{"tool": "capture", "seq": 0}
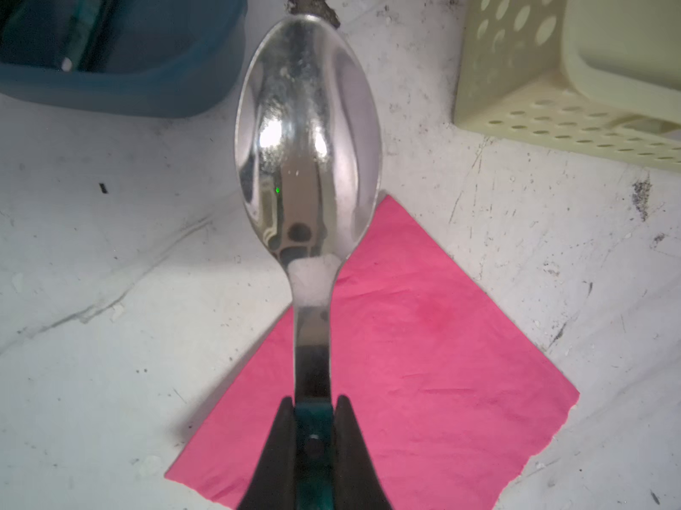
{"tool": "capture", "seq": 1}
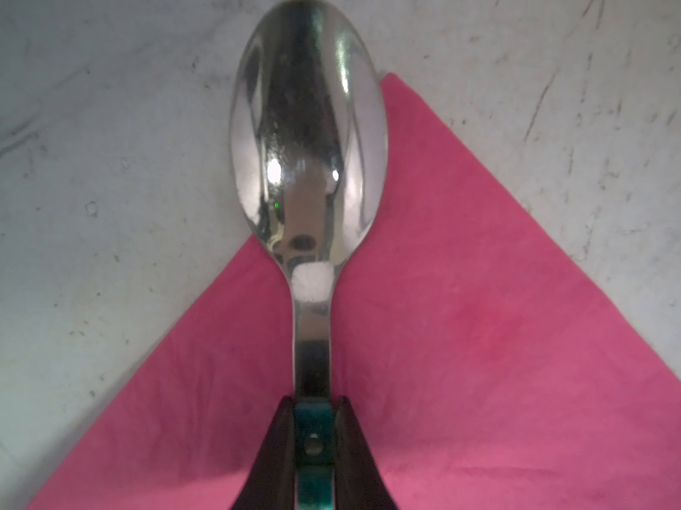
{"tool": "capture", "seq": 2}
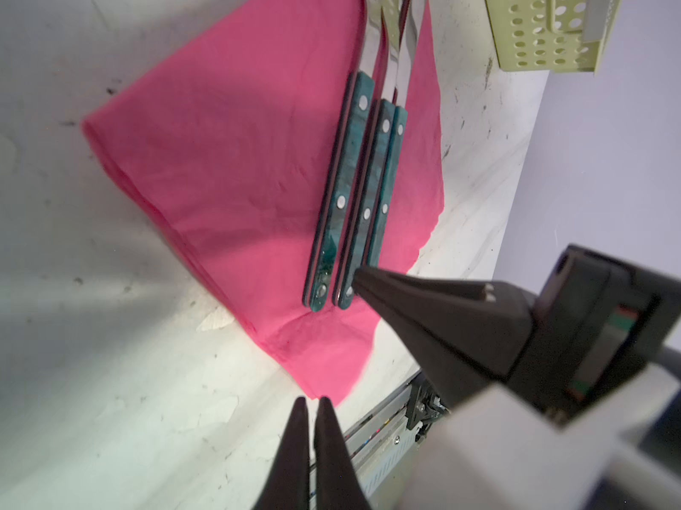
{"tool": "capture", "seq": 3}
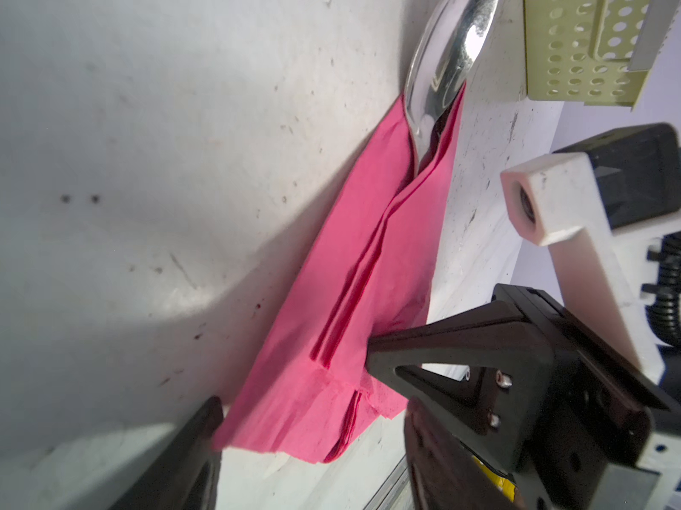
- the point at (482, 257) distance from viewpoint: 14.0 inches
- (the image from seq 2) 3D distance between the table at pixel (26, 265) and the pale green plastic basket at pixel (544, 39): 15.0 inches
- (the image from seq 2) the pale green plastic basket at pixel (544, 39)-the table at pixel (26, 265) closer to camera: The table
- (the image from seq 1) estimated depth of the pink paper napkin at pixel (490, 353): 4.0 inches
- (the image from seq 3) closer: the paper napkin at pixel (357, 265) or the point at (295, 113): The point at (295, 113)
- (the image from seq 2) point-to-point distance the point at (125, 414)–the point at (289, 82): 5.2 inches
